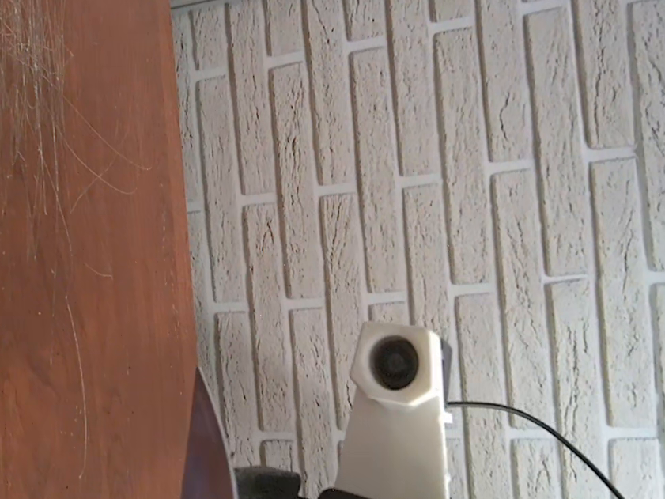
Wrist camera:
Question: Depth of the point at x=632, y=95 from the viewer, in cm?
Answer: 60.4 centimeters

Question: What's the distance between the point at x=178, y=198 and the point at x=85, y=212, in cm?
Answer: 20.1 centimeters

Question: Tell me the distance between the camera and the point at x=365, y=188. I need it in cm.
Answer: 62.2 centimeters

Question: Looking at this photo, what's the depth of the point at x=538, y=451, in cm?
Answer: 61.7 centimeters

